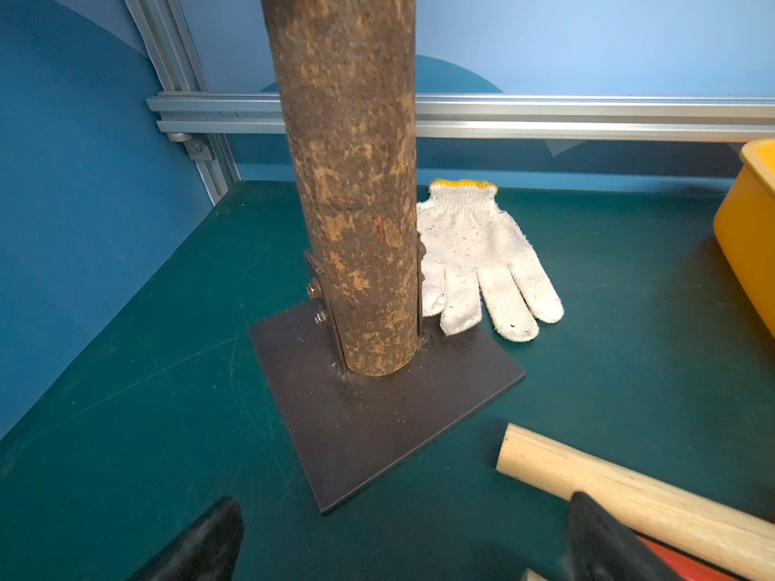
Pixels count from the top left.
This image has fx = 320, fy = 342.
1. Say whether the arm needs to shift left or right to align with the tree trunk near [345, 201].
Hmm, left.
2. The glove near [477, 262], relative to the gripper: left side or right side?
Right, as far as I can tell.
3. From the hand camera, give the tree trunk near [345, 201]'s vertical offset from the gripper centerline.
6.8 cm up relative to the gripper axis.
